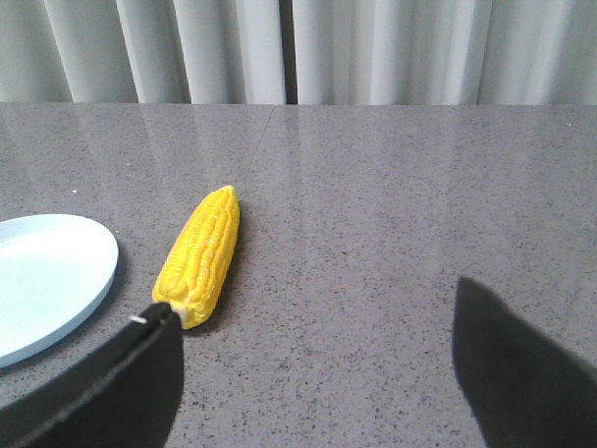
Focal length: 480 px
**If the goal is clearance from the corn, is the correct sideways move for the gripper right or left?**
right

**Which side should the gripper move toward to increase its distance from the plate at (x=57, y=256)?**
right

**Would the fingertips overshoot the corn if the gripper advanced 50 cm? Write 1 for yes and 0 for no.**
1

